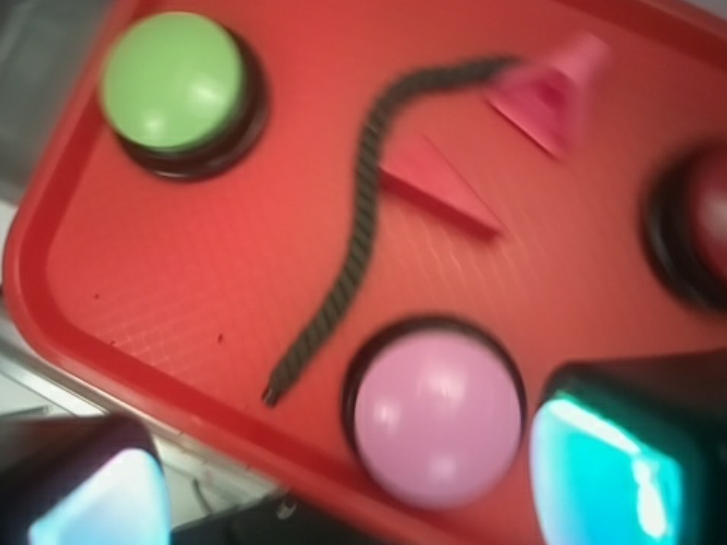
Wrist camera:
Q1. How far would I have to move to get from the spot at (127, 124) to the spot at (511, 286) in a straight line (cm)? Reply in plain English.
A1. Estimated: 20.1 centimeters.

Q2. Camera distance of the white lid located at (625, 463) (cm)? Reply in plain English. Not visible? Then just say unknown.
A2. unknown

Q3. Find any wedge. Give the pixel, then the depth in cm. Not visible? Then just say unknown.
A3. (441, 182), 24.9 centimeters

